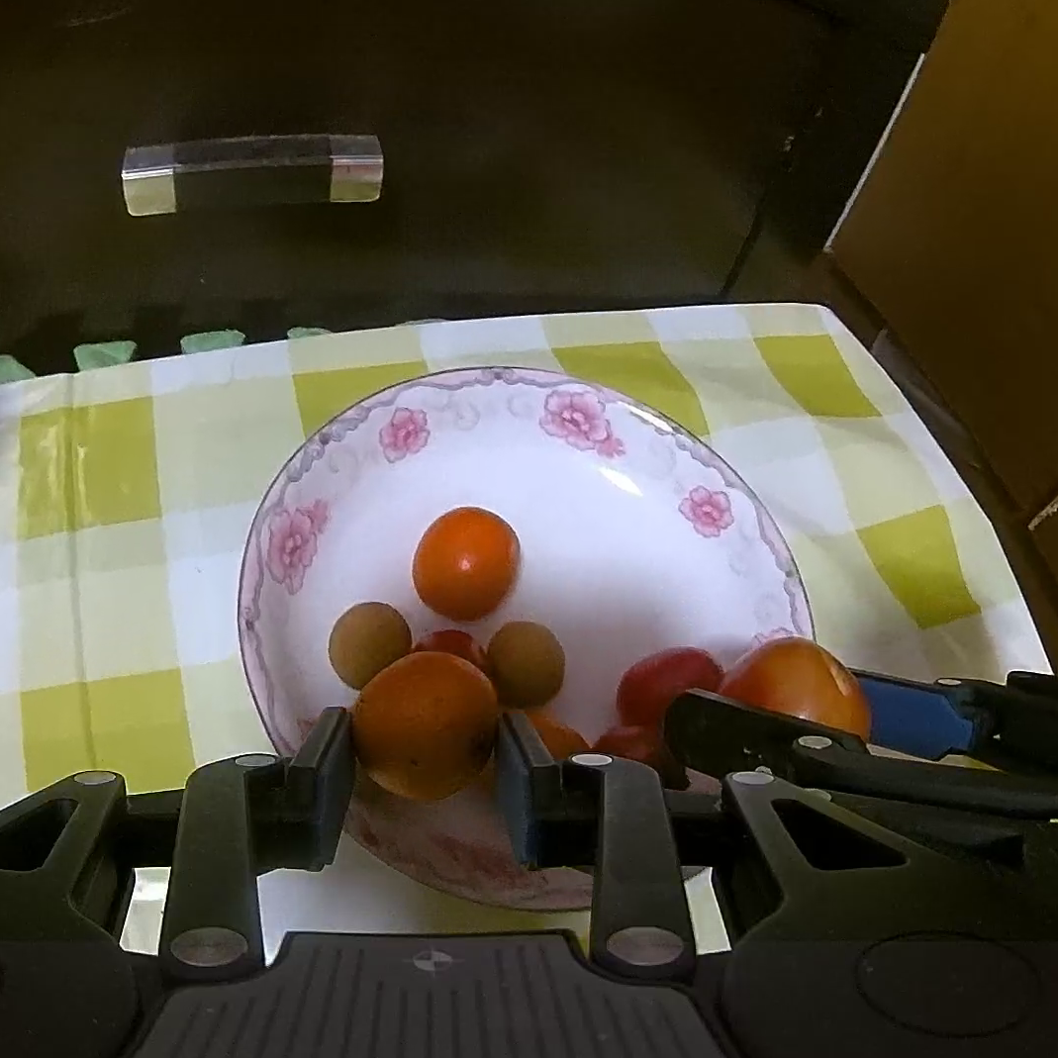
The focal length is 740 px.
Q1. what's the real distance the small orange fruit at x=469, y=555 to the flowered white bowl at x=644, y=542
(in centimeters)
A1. 7.8 cm

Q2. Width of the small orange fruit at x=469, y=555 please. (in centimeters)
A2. 3.1 cm

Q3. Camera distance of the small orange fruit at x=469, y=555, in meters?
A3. 0.220 m

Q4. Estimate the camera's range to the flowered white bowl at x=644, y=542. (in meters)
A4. 0.261 m

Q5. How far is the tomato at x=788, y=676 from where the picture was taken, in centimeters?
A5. 16.2 cm

